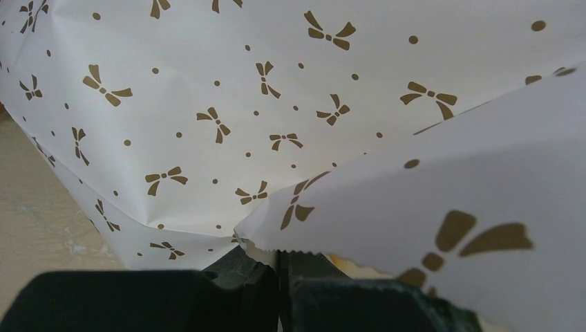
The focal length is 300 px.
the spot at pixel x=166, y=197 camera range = 16.6 centimeters
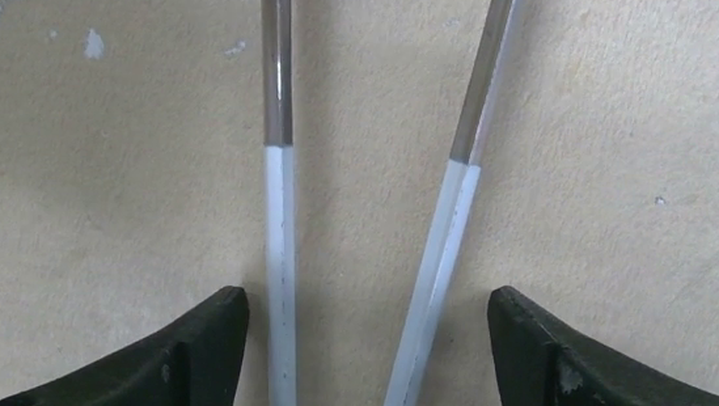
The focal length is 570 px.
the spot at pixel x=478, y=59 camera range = 14.6 centimeters
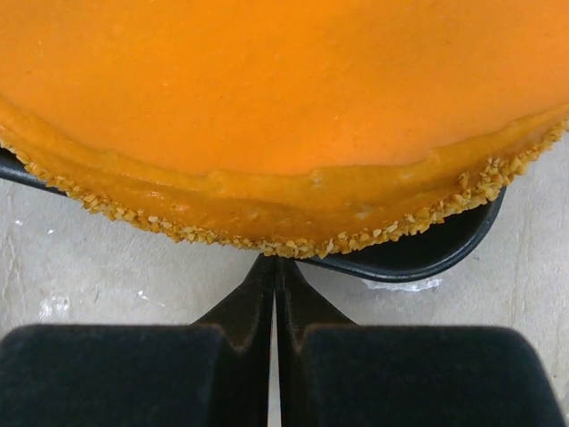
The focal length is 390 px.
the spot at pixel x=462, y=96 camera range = 8.1 centimeters
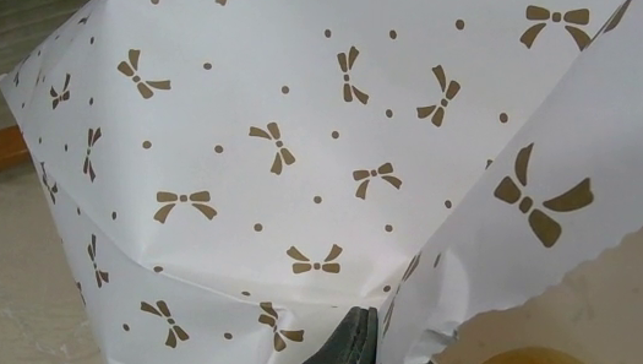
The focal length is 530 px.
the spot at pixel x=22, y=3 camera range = 38.4 centimeters
